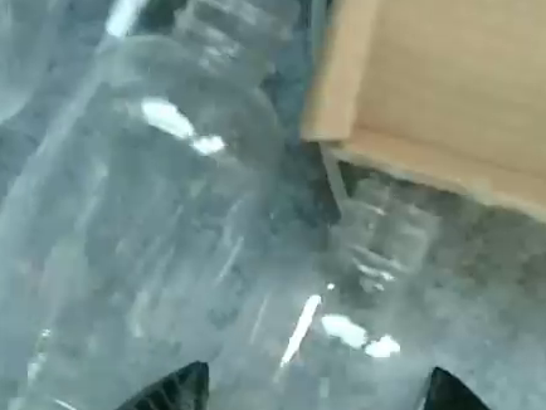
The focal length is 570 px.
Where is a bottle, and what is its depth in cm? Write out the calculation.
Position in the image: (130, 245)
Endpoints: (5, 201), (261, 280)
Span in pixels = √((261 - 5)² + (280 - 201)²) = 268 px
Real span ≈ 6.1 cm
Depth = focal length × real span / span in pixels = 570 × 6.1 / 268 = 13.0 cm
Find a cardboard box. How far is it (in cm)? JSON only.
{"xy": [498, 88], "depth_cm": 11.5}
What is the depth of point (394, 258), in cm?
13.1
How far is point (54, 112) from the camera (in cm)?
12.3
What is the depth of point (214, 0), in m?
0.114
